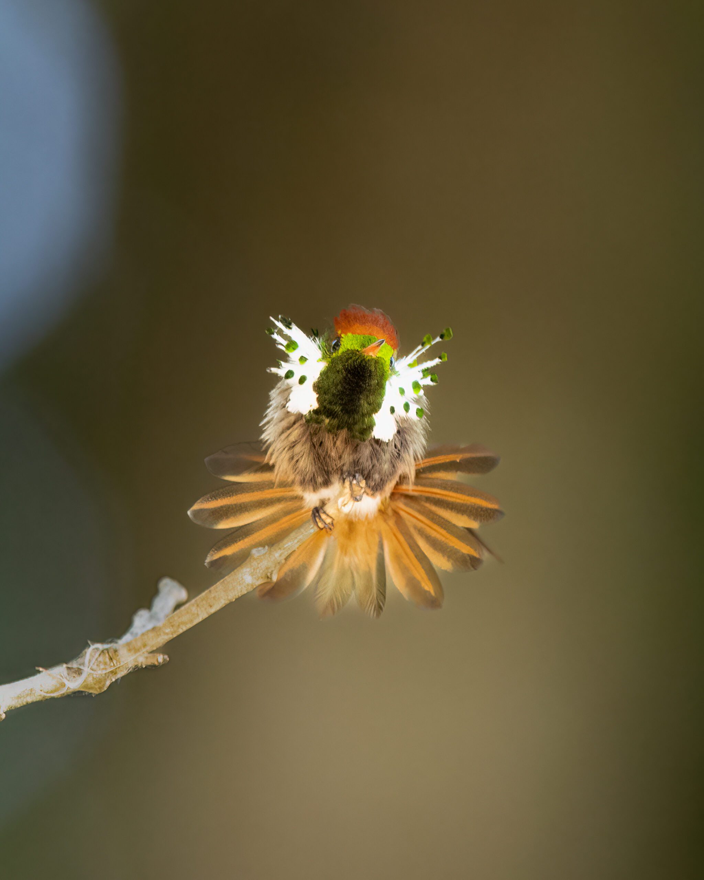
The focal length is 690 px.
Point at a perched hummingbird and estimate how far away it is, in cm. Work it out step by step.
Position in the image: (352, 472)
Opposite edges: (336, 319), (376, 614)
Apparent size = √((376 - 336)² + (614 - 319)²) = 298 px
Physical size ≈ 5.3 cm
Depth = focal length × physical size / apparent size = 690 × 5.3 / 298 = 12.3 cm
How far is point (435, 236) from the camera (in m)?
0.164
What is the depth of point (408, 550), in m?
0.127
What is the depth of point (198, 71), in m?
0.158
